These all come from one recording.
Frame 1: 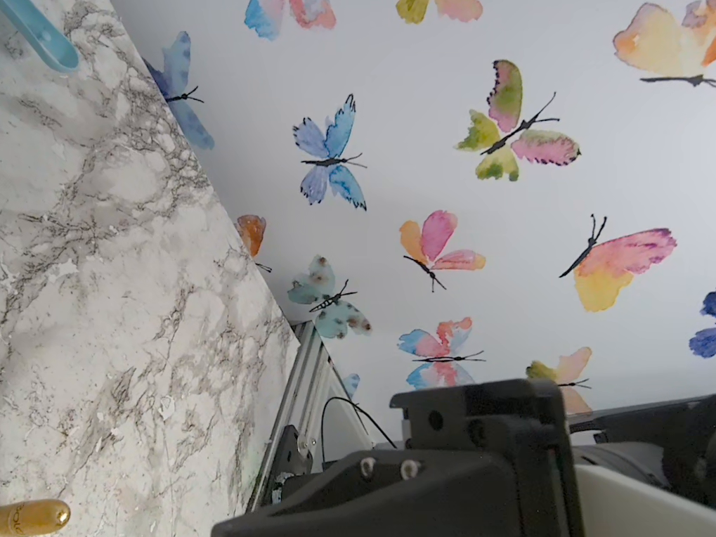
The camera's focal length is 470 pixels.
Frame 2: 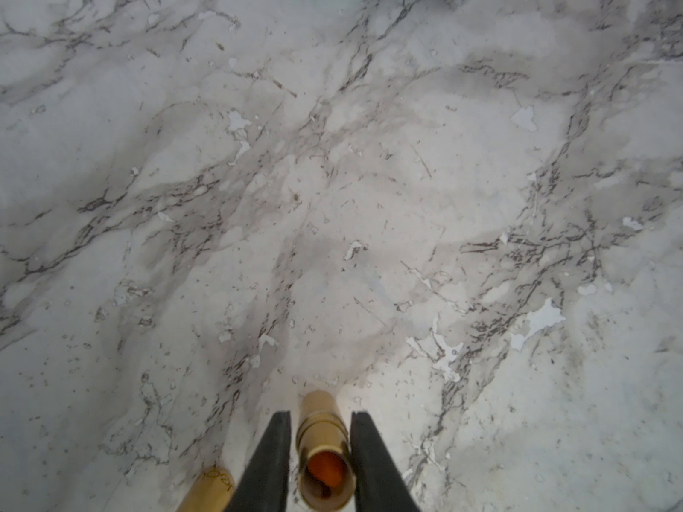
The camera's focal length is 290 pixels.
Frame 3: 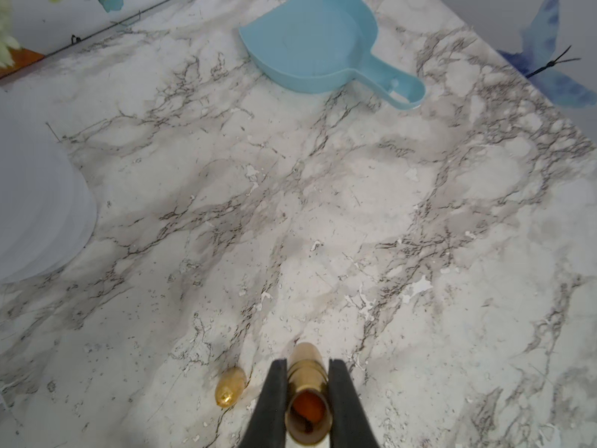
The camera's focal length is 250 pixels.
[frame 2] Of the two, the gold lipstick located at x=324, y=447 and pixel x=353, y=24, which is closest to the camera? The gold lipstick located at x=324, y=447 is closest.
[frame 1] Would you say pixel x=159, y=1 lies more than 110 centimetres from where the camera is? no
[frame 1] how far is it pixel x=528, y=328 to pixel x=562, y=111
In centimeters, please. Close to 28.2 centimetres.
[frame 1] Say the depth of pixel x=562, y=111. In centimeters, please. It's 62.9 centimetres away.
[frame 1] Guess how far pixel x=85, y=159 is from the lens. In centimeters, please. I'd say 41.3 centimetres.
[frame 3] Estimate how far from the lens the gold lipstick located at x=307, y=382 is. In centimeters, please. I'd estimate 8.0 centimetres.
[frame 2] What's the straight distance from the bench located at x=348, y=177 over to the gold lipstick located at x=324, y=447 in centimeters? Estimated: 11.9 centimetres.
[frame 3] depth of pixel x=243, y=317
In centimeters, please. Somewhere near 20.8 centimetres.
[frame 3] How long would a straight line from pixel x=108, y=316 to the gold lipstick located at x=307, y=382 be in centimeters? ~19.5 centimetres
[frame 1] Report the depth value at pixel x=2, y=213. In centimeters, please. Its depth is about 31.3 centimetres.
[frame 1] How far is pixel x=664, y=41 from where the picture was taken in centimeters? Estimated at 59.2 centimetres.
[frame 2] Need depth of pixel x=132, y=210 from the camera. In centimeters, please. Somewhere near 13.7 centimetres.
